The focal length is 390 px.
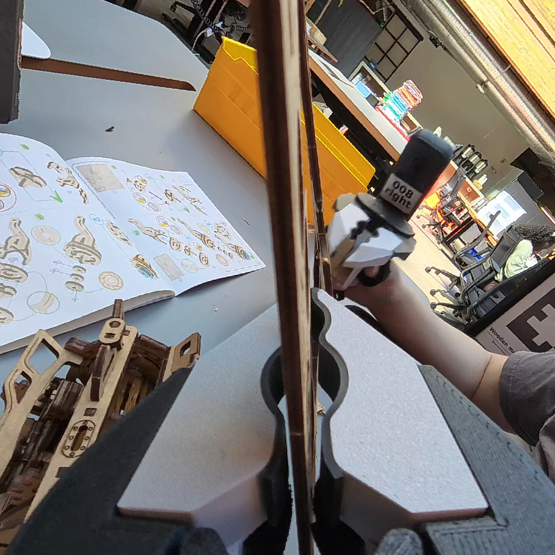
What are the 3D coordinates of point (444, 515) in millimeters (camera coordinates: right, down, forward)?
(28, 39, 57)

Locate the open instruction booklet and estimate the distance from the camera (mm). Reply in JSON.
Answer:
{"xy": [49, 226], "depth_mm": 262}

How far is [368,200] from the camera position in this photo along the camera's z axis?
409 mm

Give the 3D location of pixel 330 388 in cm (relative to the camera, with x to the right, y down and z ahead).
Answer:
(1.6, 3.1, 10.3)

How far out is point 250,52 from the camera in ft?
2.204

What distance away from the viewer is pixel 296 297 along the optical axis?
0.235 feet

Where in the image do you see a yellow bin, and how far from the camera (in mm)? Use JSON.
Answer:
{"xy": [238, 107], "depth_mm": 597}

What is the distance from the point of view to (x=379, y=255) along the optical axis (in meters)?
0.332

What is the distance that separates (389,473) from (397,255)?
30.5 centimetres

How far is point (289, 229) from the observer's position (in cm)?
6.8

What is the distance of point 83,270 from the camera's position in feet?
0.836

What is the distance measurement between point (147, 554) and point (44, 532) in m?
0.018

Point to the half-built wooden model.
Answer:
[64,417]

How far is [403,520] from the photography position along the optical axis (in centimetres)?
5.7

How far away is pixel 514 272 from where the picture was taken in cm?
324.3
